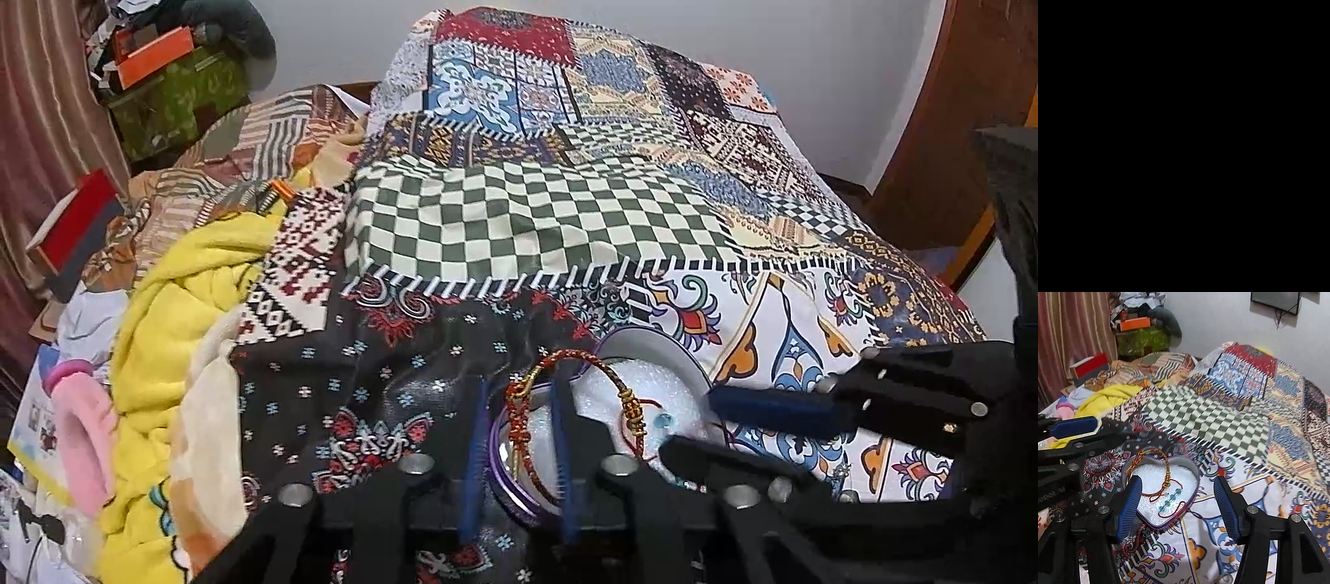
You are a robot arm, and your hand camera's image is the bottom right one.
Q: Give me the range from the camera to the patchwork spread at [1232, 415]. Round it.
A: 29 centimetres.
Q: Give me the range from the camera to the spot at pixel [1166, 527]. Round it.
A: 17 centimetres.
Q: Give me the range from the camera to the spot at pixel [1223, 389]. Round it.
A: 48 centimetres.
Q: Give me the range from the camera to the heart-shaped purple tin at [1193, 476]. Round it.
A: 20 centimetres.
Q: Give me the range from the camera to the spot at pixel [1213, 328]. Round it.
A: 120 centimetres.
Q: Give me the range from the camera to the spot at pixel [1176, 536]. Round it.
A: 17 centimetres.
